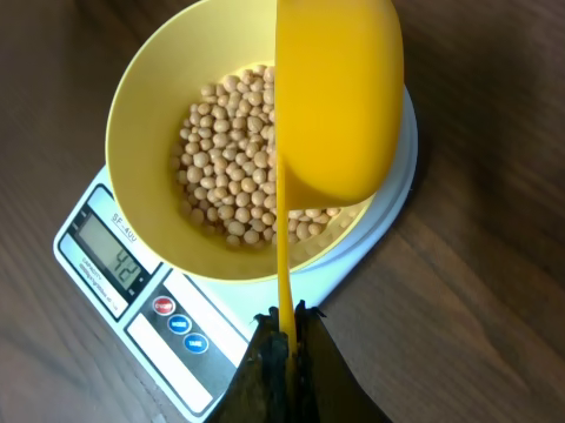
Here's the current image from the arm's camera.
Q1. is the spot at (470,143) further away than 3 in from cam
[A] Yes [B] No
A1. A

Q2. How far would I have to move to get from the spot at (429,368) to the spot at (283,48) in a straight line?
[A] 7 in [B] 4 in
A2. A

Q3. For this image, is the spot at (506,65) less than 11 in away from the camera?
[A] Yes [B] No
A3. A

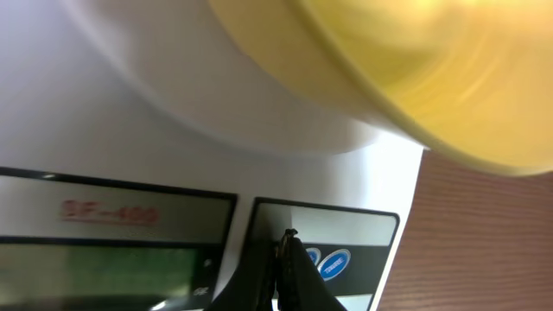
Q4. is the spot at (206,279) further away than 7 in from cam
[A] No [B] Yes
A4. A

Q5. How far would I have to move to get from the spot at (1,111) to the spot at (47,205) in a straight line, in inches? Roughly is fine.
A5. 1 in.

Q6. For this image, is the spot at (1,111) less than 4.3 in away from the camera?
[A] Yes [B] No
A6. A

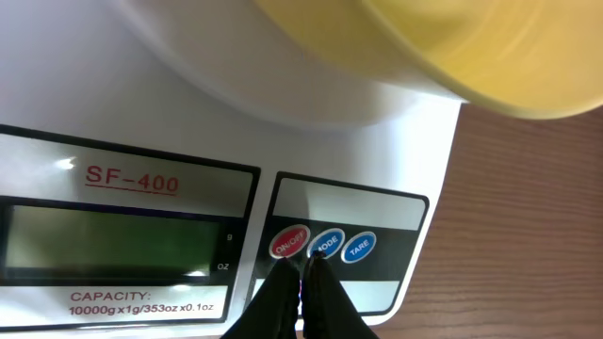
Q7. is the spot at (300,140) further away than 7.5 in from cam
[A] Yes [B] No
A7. B

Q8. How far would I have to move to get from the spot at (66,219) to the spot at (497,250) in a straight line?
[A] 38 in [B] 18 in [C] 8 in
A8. C

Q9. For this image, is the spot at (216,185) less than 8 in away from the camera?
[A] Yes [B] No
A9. A

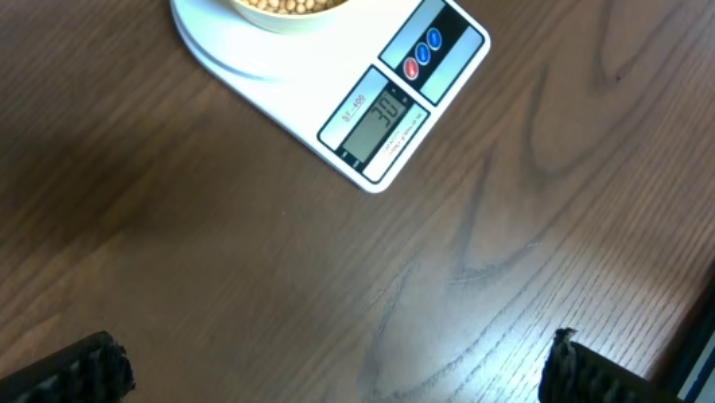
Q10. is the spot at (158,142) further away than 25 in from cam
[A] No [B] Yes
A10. A

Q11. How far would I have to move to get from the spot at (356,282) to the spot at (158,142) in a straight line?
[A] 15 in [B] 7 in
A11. B

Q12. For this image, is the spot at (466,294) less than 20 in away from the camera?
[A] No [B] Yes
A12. B

